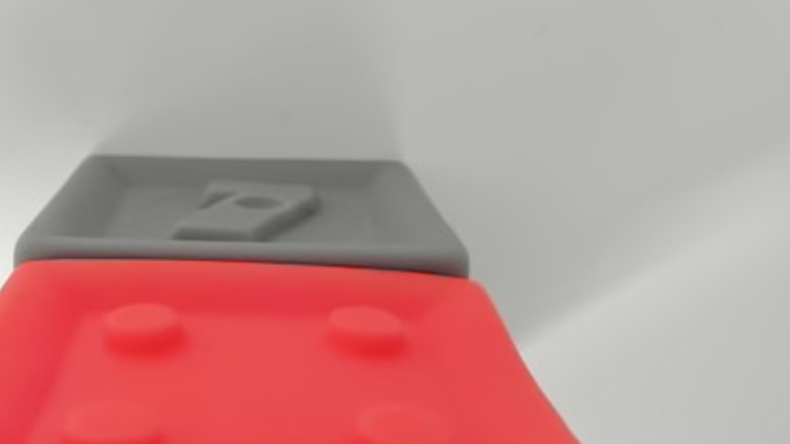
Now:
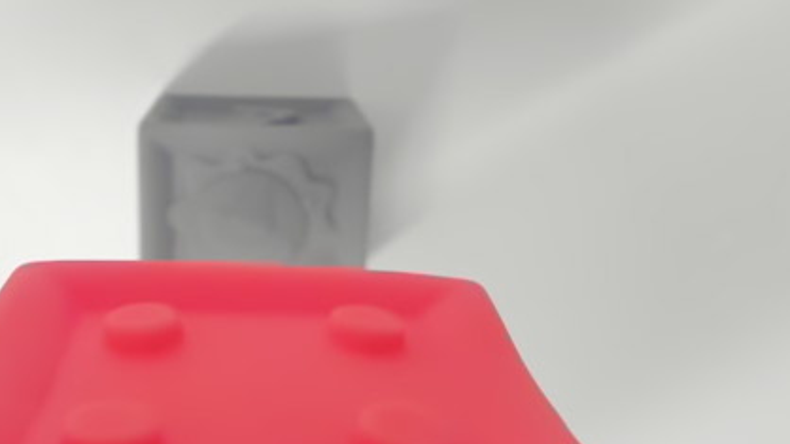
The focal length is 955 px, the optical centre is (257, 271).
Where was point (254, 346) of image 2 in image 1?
moved
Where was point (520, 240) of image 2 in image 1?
[674, 386]
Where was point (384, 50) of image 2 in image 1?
[461, 83]
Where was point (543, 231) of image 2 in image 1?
[712, 372]
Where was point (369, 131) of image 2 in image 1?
[461, 256]
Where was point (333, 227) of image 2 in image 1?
hidden
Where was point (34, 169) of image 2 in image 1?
out of view
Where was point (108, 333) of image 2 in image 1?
moved
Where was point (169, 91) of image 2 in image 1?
[103, 151]
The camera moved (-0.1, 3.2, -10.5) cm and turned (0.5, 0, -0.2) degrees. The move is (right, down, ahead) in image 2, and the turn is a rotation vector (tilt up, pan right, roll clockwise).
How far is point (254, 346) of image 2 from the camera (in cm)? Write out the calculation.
In image 1: it moved, so can't triangulate
Depth ~ 9.0 cm
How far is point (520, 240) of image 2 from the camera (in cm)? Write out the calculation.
In image 1: (674, 386)
Lens distortion: small
Corrected for the turn = (674, 386) rotated by (-0.5, 0, 0.2) degrees = (674, 396)
Parallax in y = 396 - 240 = 156 px
Pixels from centre = 396 - 271 = 125 px
Depth = (focal length * move down - pixels from centre * move ahead) / parallax = (955 * 3.2 - 125 * (-10.5)) / 156 = (3056 - (-1312.5)) / 156 = 4368.5 / 156 = 28.0 cm
